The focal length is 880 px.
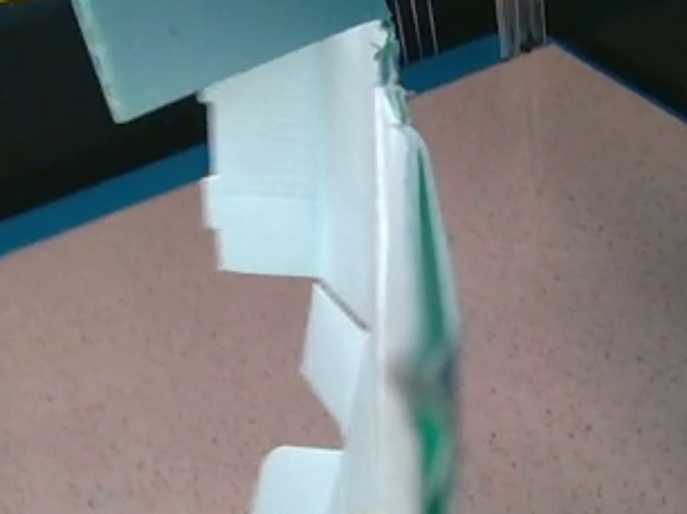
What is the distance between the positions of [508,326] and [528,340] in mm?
19

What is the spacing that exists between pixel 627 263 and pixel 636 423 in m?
0.15

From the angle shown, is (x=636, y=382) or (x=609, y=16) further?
(x=609, y=16)

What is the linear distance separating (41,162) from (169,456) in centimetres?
39.0

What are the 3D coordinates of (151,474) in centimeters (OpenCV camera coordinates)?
(-12.1, 13.8, 56.6)

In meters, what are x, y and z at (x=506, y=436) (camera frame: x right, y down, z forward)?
(0.100, 0.110, 0.536)

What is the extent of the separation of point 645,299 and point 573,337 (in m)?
0.06

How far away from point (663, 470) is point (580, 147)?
1.115ft

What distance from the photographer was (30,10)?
0.77 meters

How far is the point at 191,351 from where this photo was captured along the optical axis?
65.0 cm

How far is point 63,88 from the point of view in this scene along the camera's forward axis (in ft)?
2.68

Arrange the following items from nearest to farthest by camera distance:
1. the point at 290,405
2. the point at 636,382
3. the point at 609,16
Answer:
the point at 636,382 → the point at 290,405 → the point at 609,16

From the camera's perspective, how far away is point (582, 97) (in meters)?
0.82

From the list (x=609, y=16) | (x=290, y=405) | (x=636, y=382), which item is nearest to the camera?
(x=636, y=382)

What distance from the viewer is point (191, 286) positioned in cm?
70.9

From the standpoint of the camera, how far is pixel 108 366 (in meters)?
0.65

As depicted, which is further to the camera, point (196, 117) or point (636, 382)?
point (196, 117)

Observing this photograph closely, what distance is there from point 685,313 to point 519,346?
115 mm

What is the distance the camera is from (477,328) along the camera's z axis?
0.61 m

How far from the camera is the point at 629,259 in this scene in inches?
25.00

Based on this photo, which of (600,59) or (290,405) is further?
(600,59)

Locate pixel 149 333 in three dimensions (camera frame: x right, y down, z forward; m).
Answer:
(-0.146, 0.058, 0.675)

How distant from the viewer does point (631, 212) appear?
676 millimetres
